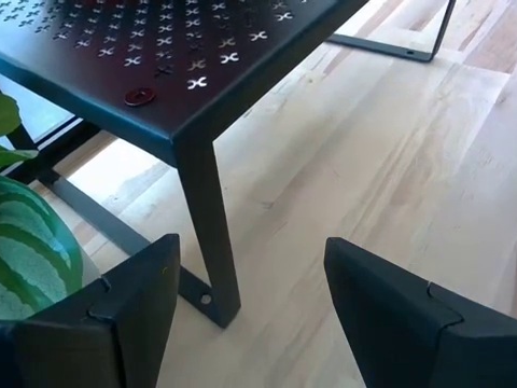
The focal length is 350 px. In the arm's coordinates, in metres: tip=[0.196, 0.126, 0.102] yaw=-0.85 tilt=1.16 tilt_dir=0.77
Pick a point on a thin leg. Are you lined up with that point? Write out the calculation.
Thin leg: at (215, 301)
Spot straight below the gripper: (265, 374)
Error right in the image ~ -0.021 m
Error up in the image ~ 0.024 m
Image right, in the arm's axes = (cos(yaw), sin(yaw)) = (cos(-0.85), sin(-0.85)) = (0.660, -0.751)
Image up, in the arm's axes = (-sin(yaw), cos(yaw)) = (0.751, 0.660)
Move = error right * image right + error up * image up = -0.021 * (0.660, -0.751) + 0.024 * (0.751, 0.660) = (0.004, 0.032) m
Target = tip + move = (0.196, 0.126) + (0.004, 0.032) = (0.200, 0.158) m
Distance to move = sqrt(0.004**2 + 0.032**2) = 0.032 m
Lined up (within 0.02 m)? 0.032 >= 0.02, so no
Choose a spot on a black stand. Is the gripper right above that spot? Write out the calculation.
Black stand: at (354, 42)
Spot straight below the gripper: (265, 374)
Error right in the image ~ 0.125 m
Error up in the image ~ 0.313 m
Image right, in the arm's axes = (cos(yaw), sin(yaw)) = (cos(-0.85), sin(-0.85)) = (0.660, -0.751)
Image up, in the arm's axes = (-sin(yaw), cos(yaw)) = (0.751, 0.660)
Move = error right * image right + error up * image up = 0.125 * (0.660, -0.751) + 0.313 * (0.751, 0.660) = (0.318, 0.113) m
Target = tip + move = (0.196, 0.126) + (0.318, 0.113) = (0.514, 0.239) m
Distance to move = sqrt(0.318**2 + 0.113**2) = 0.337 m
Lined up (within 0.02 m)? 0.337 >= 0.02, so no
